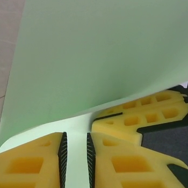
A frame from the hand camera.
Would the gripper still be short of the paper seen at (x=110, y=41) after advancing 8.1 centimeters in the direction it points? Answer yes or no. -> No
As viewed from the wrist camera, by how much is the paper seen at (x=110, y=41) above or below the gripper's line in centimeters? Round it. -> Up 3 centimeters
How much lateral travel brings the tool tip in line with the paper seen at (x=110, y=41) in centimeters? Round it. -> Right 2 centimeters
